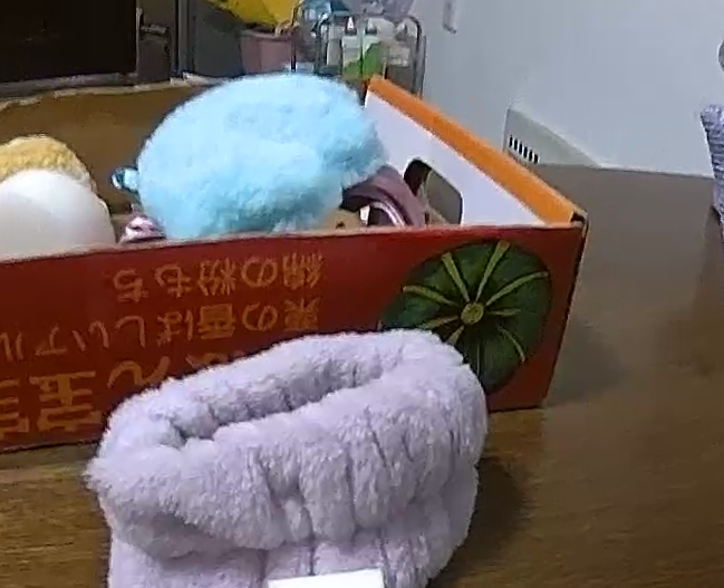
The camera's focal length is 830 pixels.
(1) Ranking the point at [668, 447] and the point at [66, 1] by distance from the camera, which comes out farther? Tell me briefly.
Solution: The point at [66, 1] is the more distant one.
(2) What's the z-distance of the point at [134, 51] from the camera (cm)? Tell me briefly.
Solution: The point at [134, 51] sits about 447 cm away.
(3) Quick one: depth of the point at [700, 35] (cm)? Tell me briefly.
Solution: 94 cm.
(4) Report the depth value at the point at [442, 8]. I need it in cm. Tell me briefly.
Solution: Around 183 cm.
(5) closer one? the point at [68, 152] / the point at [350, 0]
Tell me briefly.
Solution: The closer one is the point at [68, 152].
